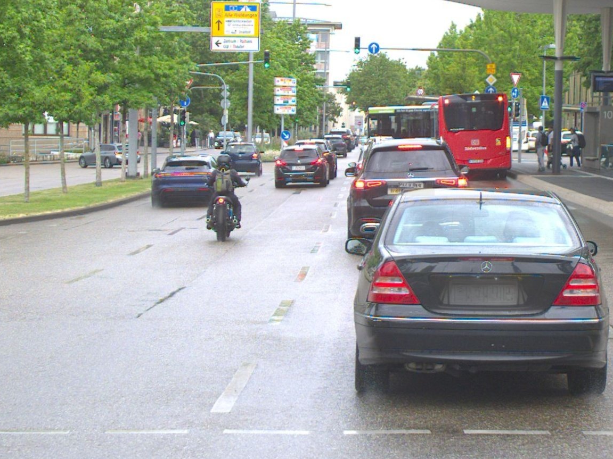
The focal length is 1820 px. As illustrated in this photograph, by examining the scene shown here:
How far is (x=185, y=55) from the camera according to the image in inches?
2893

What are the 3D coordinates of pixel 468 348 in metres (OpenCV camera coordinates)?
(0.99, 0.72, 11.09)

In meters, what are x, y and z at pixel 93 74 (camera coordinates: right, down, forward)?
(-5.97, -4.34, 51.21)

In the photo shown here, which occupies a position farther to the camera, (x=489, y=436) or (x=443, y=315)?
(x=443, y=315)

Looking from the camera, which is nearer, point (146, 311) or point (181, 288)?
point (146, 311)

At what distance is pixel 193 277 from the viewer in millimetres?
23425

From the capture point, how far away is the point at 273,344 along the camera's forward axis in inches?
592

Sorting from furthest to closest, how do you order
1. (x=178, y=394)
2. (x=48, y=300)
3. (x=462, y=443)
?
(x=48, y=300) > (x=178, y=394) > (x=462, y=443)

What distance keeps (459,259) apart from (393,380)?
113cm

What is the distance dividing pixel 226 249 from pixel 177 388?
16669 mm

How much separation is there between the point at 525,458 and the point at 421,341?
1.62 metres

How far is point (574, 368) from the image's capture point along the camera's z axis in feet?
36.3

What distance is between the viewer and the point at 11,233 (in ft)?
111

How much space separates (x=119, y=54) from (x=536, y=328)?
5238 centimetres

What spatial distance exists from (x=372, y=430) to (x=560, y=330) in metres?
1.35

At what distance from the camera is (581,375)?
11.9 meters

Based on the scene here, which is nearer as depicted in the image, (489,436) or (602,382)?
(489,436)

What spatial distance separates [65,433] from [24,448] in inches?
24.8

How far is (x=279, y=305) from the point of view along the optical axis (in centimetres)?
1900

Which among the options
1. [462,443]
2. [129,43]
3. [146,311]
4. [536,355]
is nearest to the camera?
[462,443]

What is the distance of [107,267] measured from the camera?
84.0ft

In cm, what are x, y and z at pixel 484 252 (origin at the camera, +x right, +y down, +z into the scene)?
(109, 14, 1116)

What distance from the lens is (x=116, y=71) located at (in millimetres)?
56135
